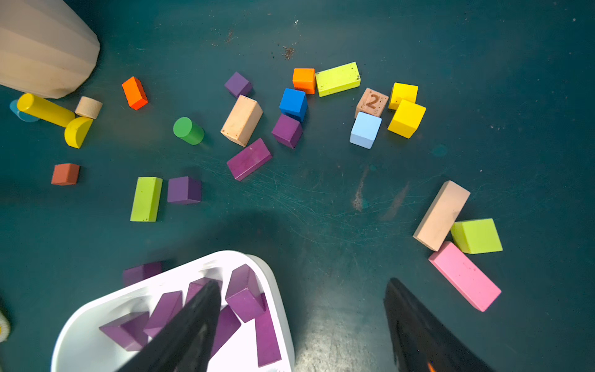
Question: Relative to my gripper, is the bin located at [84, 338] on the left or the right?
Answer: Hmm, left.

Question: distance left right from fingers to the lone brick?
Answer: Just about 0.198 m left.

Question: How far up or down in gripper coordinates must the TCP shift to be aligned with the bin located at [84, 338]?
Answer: It's 0.171 m down.

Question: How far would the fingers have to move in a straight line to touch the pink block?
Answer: Something like 0.223 m.

